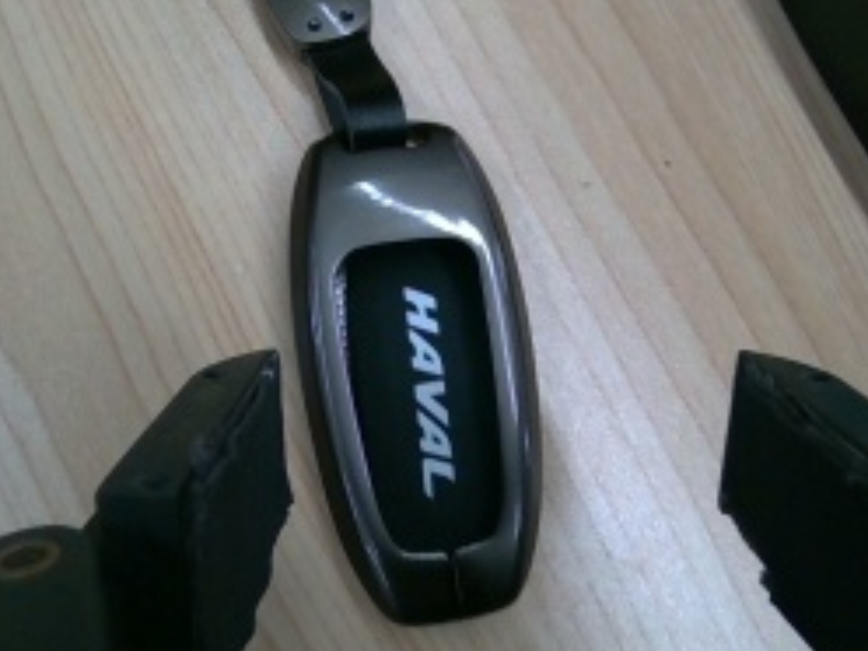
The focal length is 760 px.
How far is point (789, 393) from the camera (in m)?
0.087
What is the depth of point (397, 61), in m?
0.156
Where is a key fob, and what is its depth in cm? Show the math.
Position in the image: (407, 299)
Opposite edges: (381, 147), (459, 617)
Span in the image = √((459 - 381)² + (617 - 147)²) = 476 px
Physical span ≈ 8.3 cm
Depth = focal length · physical span / span in the image = 760 · 8.3 / 476 = 13.3 cm
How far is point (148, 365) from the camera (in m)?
0.143
